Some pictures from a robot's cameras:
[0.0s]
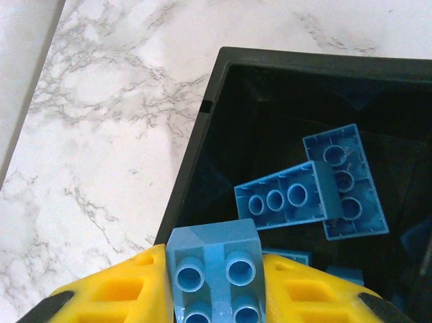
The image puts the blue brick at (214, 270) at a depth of 8cm.
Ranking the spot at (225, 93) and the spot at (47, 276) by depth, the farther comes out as the spot at (47, 276).
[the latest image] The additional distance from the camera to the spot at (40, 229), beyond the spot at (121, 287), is 25cm.
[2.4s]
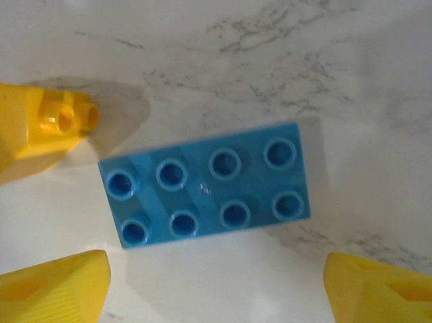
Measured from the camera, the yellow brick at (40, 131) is 7cm away.
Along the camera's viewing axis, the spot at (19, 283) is 7cm out.
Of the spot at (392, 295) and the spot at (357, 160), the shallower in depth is the spot at (392, 295).
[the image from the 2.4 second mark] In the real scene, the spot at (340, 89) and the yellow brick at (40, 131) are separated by 10cm, point to point.
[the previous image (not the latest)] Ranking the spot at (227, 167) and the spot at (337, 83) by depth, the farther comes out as the spot at (227, 167).
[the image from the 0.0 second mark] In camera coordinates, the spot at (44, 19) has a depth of 44cm.
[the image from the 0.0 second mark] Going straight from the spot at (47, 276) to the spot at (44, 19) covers 41cm.
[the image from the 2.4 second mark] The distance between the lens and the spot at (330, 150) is 10cm.
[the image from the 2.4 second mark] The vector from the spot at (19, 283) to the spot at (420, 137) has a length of 14cm.
